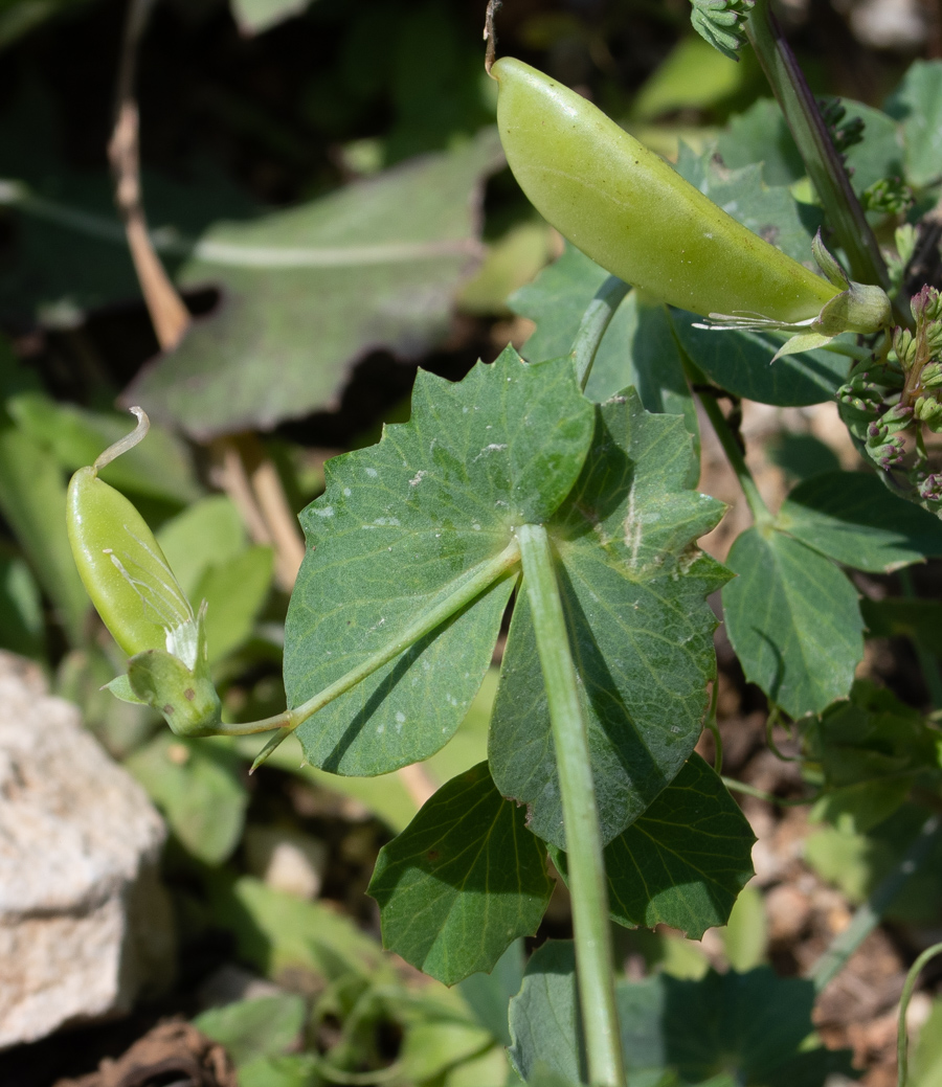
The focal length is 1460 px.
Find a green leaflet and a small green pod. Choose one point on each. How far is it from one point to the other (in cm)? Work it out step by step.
Green leaflet: at (619, 624), depth ≈ 13.6 cm
Small green pod: at (641, 207), depth ≈ 13.0 cm
Offset across the image ≈ 3.7 cm
Depth offset = 13.6 − 13.0 = 0.6 cm
Total distance = √(offset across the image² + depth offset²) = √(3.7² + 0.6²) = 3.7 cm
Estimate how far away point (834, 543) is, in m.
0.161
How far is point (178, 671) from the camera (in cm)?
12.3
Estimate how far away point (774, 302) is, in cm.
13.1
